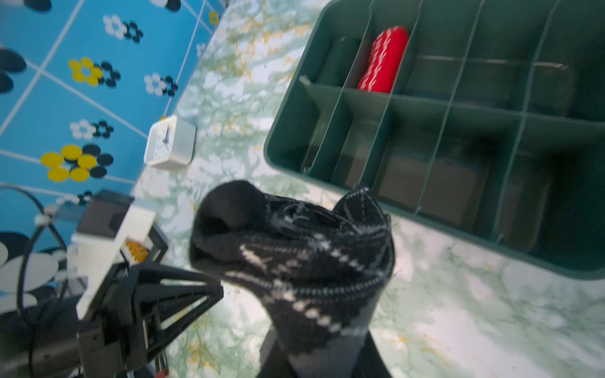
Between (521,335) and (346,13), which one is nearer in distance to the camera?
(521,335)

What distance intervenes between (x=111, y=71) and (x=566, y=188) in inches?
29.84

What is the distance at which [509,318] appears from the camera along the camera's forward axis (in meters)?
0.204

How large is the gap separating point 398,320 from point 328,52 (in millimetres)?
334

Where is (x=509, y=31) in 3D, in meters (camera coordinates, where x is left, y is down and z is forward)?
(-0.215, -0.161, 0.237)

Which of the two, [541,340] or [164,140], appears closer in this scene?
[541,340]

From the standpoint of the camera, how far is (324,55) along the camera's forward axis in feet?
0.978

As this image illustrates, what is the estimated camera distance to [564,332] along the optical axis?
0.189 meters

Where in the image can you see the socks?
(295,255)

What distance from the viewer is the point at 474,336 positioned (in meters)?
0.210

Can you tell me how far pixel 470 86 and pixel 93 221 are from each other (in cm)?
41.7

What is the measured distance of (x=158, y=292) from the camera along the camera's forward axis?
197 mm

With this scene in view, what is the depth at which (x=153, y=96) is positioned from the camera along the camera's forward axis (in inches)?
20.56

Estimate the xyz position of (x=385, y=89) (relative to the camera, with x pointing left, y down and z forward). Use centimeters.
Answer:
(-8.1, -10.7, 25.7)

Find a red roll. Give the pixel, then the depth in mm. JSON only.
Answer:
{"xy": [383, 58], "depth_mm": 261}

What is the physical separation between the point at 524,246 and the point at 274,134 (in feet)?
0.960

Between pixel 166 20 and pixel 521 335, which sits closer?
pixel 521 335

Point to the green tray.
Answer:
(458, 226)

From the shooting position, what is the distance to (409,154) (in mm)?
275

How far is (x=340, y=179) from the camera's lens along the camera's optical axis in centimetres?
30.1
